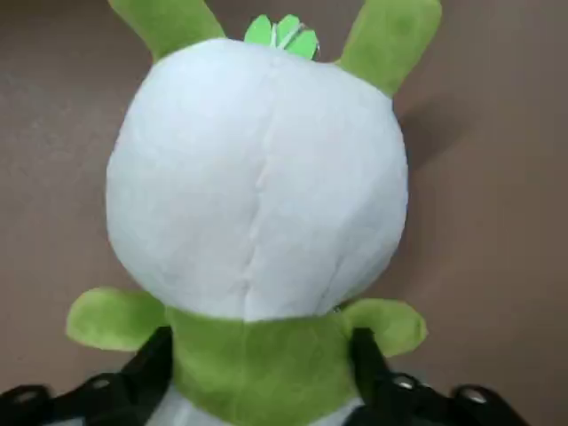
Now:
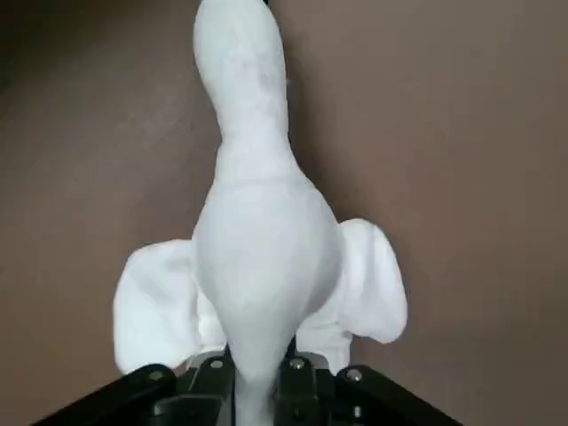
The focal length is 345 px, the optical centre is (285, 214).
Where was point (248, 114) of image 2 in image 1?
out of view
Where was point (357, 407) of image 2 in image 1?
on the gripper
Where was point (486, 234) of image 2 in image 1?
out of view
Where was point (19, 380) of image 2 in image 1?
out of view
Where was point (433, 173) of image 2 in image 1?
out of view
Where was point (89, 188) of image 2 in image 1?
out of view
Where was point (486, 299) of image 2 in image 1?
out of view
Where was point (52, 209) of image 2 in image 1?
out of view
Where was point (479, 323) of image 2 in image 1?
out of view
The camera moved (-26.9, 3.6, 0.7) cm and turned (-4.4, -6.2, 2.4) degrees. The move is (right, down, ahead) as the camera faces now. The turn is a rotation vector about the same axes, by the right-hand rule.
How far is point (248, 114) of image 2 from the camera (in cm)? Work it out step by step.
Same point in image 1: out of view, so can't triangulate
Estimated depth ≈ 14.9 cm
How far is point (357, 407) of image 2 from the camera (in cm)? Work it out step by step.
Same point in image 1: it moves with the camera, so can't triangulate
Estimated depth ≈ 9.7 cm
